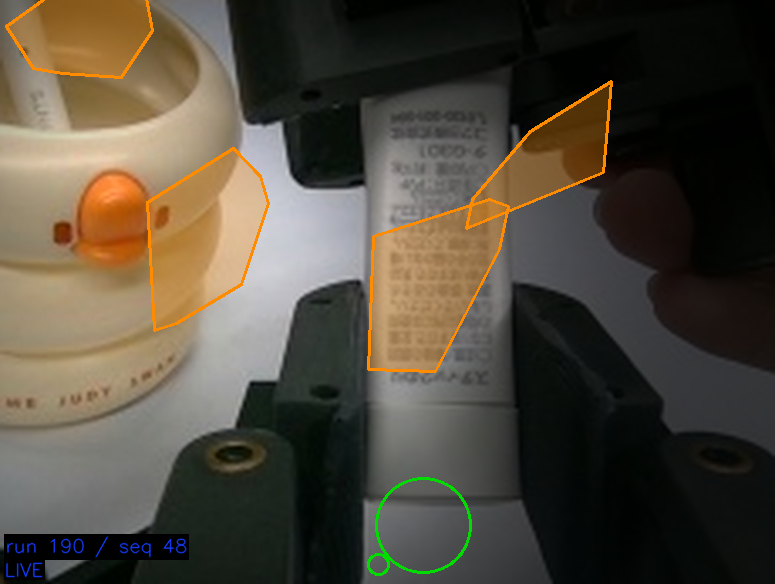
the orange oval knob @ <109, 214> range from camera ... 16 centimetres
